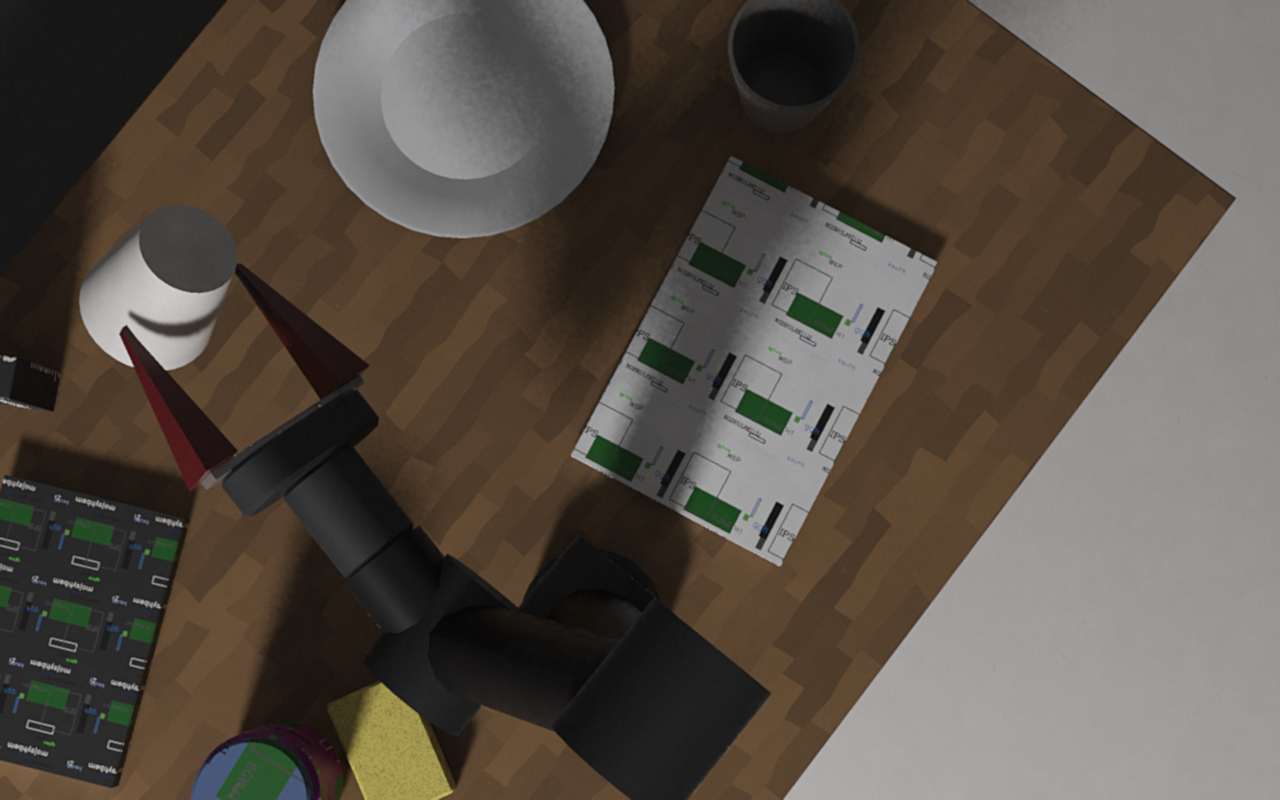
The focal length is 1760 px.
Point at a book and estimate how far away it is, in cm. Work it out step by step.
Location: (754, 360)
Edge pixels: (675, 510), (832, 209)
Size in the image = √((832 − 675)² + (510 − 209)²) = 339 px
Real size ≈ 24.3 cm
Distance = focal length × real size / size in the image = 1760 × 24.3 / 339 = 126.2 cm
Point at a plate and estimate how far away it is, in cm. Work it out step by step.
Location: (463, 108)
Edge pixels: (315, 119), (610, 119)
Size in the image = 610 − 315 = 295 px
Real size ≈ 21.1 cm
Distance = focal length × real size / size in the image = 1760 × 21.1 / 295 = 125.9 cm
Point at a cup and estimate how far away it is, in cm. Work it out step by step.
Location: (161, 286)
Edge pixels: (105, 351), (226, 230)
Size in the image = √((226 − 105)² + (351 − 230)²) = 171 px
Real size ≈ 10.7 cm
Distance = focal length × real size / size in the image = 1760 × 10.7 / 171 = 110.1 cm
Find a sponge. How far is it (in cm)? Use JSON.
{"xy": [390, 747], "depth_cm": 120.5}
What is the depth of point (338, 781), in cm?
120.7
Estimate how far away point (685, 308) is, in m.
1.25
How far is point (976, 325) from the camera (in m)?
1.26
